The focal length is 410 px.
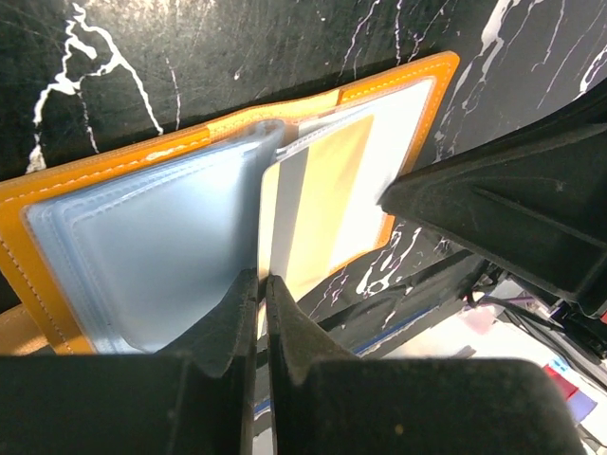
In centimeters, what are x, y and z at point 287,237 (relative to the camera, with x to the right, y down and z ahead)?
(-0.6, 0.4, 15.3)

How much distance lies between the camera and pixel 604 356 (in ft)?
1.330

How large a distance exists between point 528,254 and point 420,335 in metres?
0.328

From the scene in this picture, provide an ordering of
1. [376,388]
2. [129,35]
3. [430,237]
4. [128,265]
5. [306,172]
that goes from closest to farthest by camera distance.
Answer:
[376,388], [129,35], [128,265], [306,172], [430,237]

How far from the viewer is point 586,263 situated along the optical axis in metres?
0.159

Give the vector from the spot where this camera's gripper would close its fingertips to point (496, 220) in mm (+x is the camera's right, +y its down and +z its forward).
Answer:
(94, -22, 24)

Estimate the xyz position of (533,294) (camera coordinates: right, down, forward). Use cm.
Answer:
(25.1, 7.4, 47.0)

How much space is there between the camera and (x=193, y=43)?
0.092 meters

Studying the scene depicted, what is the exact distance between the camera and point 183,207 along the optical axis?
114 mm

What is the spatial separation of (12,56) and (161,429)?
0.248 feet

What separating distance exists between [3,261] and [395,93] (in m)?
0.127

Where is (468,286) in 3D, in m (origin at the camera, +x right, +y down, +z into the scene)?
(0.176, 0.064, 0.456)

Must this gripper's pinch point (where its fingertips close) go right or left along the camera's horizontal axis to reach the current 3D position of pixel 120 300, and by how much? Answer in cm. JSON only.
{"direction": "left", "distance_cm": 4.0}

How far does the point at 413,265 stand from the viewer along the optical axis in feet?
0.981

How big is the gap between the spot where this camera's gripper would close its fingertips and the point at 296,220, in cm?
2.6

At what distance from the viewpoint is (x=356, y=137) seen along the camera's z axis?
14.5 cm

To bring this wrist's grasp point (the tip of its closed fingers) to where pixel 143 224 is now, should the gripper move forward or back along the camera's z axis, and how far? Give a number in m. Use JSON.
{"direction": "back", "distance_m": 0.039}

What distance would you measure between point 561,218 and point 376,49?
95 millimetres

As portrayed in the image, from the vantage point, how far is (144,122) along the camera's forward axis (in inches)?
3.80

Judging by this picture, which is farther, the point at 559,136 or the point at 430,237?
the point at 430,237

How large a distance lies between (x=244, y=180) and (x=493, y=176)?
10.2 centimetres

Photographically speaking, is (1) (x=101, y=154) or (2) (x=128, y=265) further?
(2) (x=128, y=265)

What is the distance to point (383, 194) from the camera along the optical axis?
185 millimetres

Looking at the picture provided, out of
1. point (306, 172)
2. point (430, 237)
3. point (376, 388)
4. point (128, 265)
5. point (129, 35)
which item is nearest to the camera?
point (376, 388)

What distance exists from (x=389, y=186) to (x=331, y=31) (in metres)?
0.084

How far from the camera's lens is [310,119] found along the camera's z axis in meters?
0.126

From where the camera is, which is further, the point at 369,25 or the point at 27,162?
the point at 369,25
